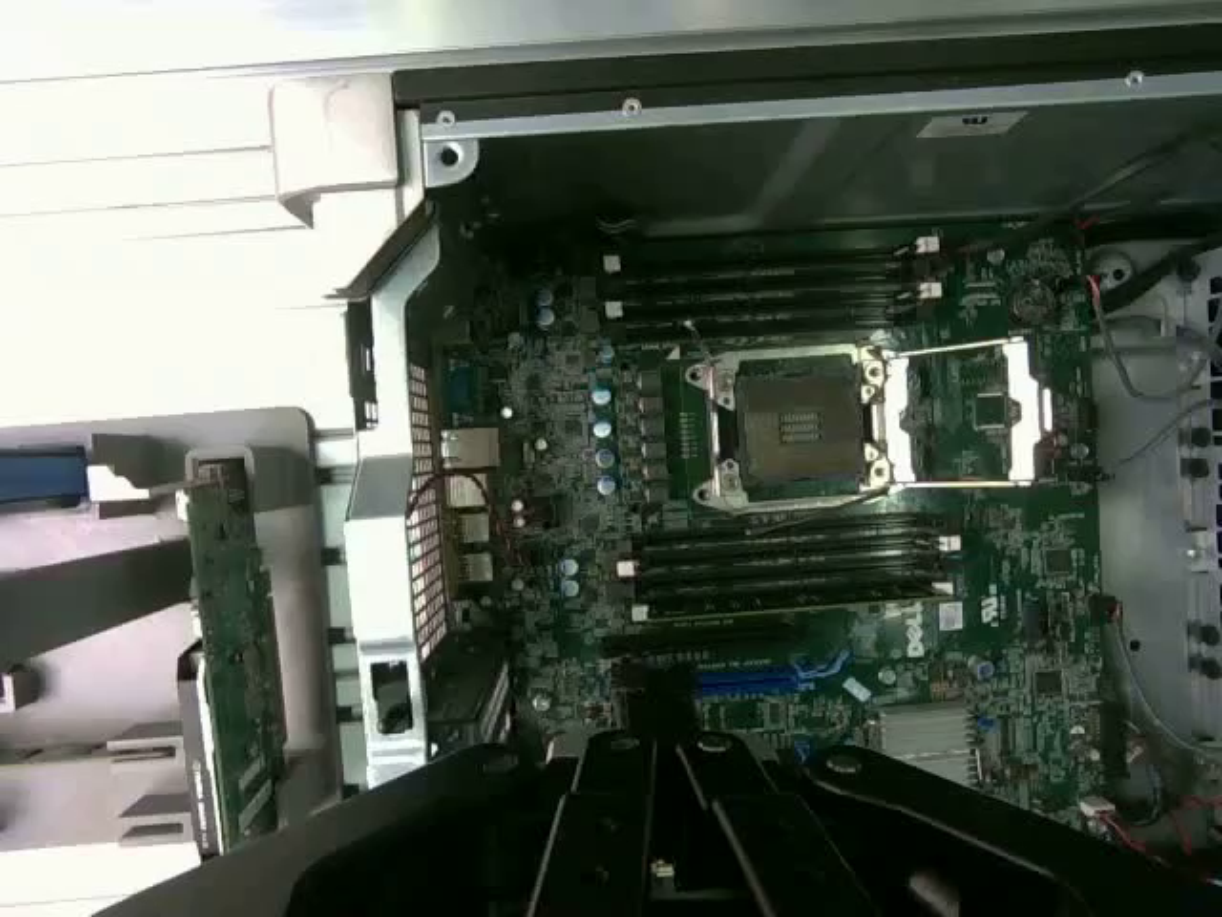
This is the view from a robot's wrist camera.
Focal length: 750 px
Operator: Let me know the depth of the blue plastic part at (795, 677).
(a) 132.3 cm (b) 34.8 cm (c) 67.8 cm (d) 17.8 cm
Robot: b
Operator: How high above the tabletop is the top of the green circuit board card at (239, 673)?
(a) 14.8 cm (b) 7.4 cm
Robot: b
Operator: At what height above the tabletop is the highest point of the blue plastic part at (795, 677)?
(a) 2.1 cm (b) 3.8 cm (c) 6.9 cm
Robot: a
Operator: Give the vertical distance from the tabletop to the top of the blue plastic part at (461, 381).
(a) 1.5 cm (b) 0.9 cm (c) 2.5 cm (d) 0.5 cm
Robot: c
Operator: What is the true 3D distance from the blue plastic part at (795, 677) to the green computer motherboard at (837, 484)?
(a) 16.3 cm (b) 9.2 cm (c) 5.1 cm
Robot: b
